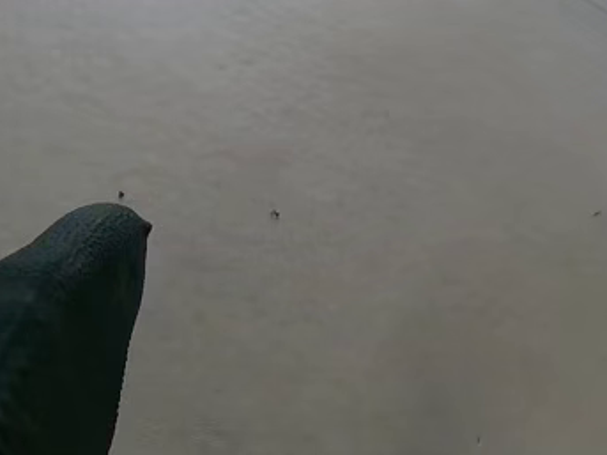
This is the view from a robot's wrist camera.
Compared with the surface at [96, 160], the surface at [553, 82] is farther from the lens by 7cm.
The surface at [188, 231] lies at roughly 17cm from the camera.
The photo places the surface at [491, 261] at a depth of 19cm.
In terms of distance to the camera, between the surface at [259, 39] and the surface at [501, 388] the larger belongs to the surface at [259, 39].
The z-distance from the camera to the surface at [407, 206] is 20cm.
